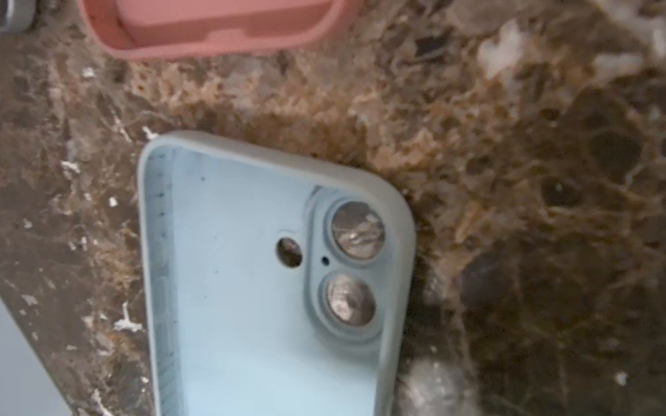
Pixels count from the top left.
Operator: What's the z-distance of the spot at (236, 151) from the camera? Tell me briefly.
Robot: The camera is separated from the spot at (236, 151) by 10.6 centimetres.
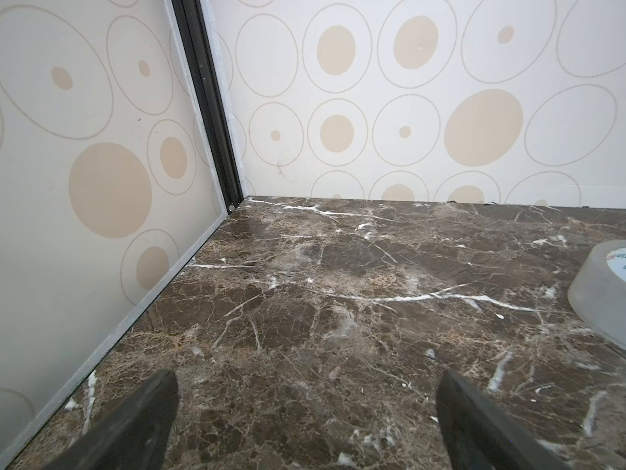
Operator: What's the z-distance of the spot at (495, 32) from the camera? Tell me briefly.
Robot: The camera is separated from the spot at (495, 32) by 35.3 centimetres.
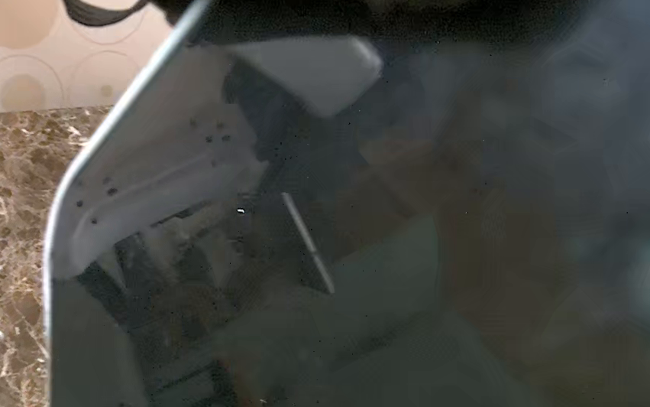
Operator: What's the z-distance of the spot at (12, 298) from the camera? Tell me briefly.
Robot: The camera is separated from the spot at (12, 298) by 36.9 centimetres.
